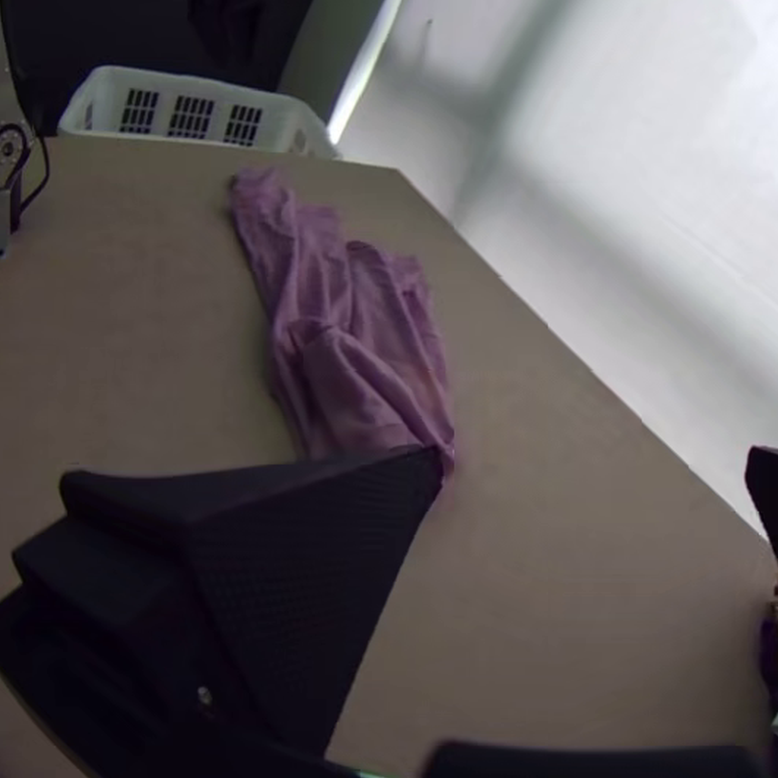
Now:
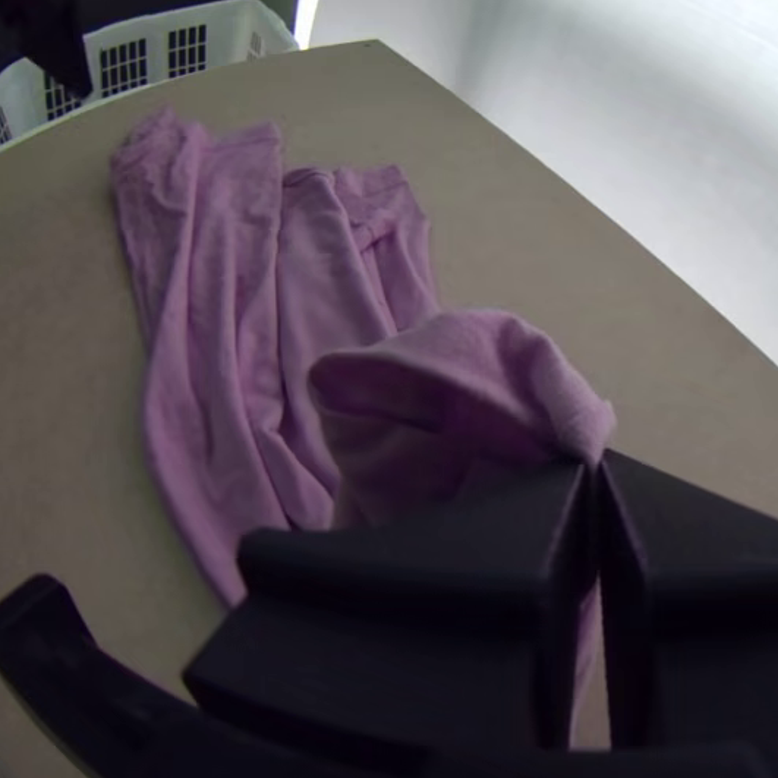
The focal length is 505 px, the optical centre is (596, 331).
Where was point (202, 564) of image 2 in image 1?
[292, 405]
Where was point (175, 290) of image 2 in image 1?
[293, 276]
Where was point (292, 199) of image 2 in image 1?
[354, 256]
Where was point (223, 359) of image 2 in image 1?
[324, 316]
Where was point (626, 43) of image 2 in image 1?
[569, 206]
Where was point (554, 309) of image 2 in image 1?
[501, 353]
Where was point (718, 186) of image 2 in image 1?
[615, 306]
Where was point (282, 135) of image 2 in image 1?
[342, 217]
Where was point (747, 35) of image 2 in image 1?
[643, 208]
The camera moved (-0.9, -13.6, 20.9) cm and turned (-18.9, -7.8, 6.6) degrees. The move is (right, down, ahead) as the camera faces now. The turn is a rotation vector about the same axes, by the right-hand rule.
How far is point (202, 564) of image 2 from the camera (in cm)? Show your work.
In image 1: (292, 405)
Lens distortion: too large to triangulate
Estimated depth ≈ 15.1 cm
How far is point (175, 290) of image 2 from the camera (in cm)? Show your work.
In image 1: (293, 276)
Lens distortion: too large to triangulate
Estimated depth ≈ 20.4 cm
